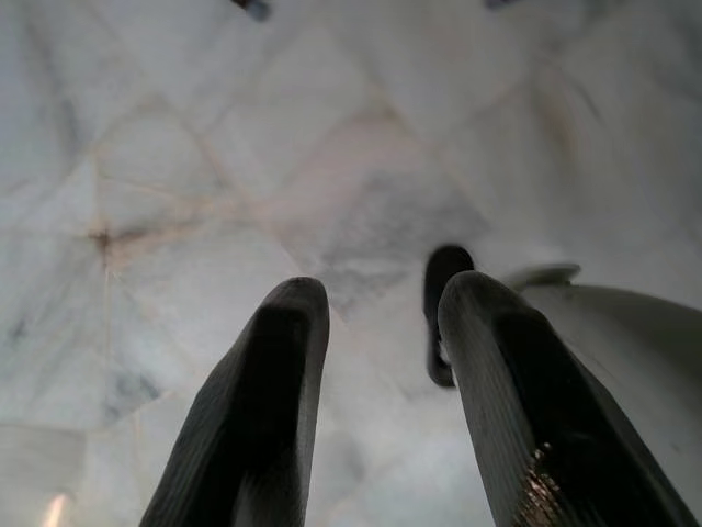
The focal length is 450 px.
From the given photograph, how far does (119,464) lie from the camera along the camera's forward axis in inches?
27.83

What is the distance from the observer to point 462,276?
0.10 meters

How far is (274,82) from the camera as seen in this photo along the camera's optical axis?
65.0 centimetres

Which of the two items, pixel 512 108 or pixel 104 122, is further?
pixel 104 122

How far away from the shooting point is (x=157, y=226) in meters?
0.69

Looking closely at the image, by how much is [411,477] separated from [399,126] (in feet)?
1.66

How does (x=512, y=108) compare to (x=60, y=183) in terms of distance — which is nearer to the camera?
(x=512, y=108)

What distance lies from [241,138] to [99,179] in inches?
9.70

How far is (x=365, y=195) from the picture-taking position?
0.65 m

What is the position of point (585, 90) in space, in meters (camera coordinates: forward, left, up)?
(0.592, -0.310, 0.232)

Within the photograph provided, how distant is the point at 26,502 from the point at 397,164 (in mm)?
833

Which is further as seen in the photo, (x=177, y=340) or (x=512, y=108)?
(x=177, y=340)

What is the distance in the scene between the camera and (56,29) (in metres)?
0.73

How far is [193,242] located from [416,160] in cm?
35.7

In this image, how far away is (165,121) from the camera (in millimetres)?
681

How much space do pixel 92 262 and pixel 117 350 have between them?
146 mm

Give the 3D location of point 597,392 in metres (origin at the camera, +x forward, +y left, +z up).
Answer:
(0.064, -0.035, -0.019)

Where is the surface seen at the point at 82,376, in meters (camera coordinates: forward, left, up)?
(0.712, 0.442, -0.183)

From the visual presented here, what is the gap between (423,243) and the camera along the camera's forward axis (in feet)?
2.09

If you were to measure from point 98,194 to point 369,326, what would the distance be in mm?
479

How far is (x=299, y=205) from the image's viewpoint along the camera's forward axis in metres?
0.66
